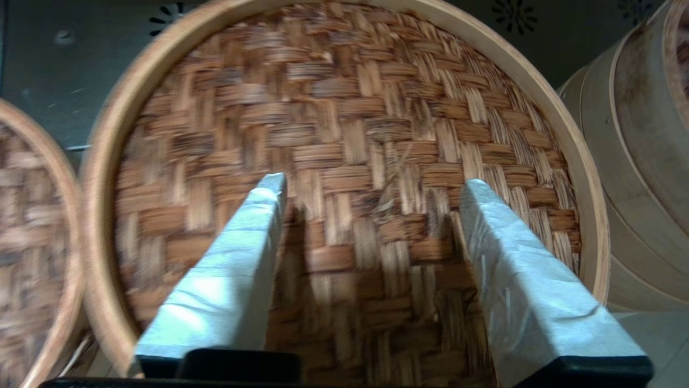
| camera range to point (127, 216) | 166 mm |
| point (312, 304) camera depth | 160 mm |
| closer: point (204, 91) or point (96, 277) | Point (96, 277) |
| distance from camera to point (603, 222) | 195 mm |
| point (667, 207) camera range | 248 mm |
